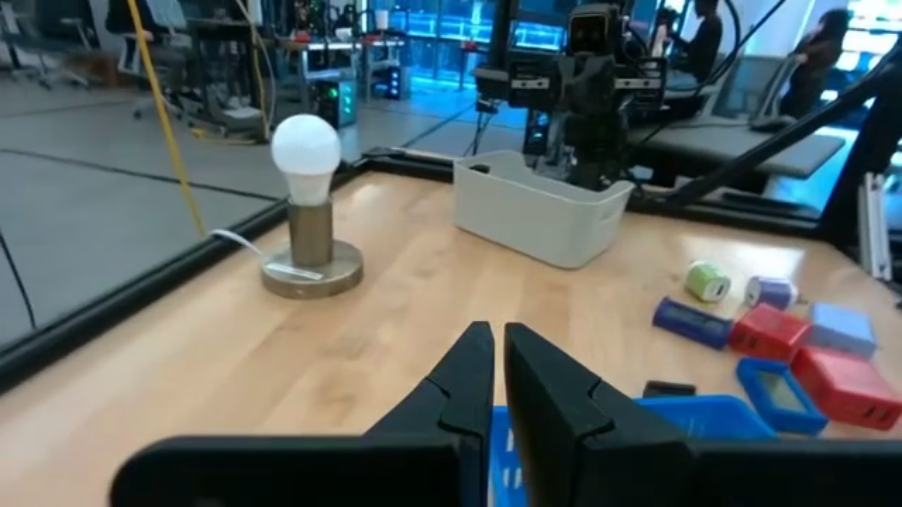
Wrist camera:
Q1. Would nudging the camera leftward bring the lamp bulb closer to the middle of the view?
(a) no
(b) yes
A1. (b) yes

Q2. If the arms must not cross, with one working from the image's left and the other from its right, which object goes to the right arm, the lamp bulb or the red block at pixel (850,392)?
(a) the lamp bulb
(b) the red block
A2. (b) the red block

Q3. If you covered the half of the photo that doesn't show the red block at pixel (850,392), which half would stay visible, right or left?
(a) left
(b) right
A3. (b) right

